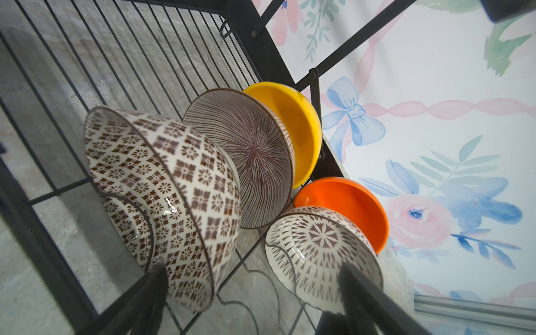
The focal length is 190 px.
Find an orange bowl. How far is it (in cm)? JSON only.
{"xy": [335, 193], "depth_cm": 23.7}
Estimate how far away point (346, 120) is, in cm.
40.0
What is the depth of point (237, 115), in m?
0.176
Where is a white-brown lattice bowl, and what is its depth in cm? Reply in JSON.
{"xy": [322, 241], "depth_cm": 22.8}
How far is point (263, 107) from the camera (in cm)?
12.9
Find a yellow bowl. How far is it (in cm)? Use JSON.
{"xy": [280, 97], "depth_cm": 17.6}
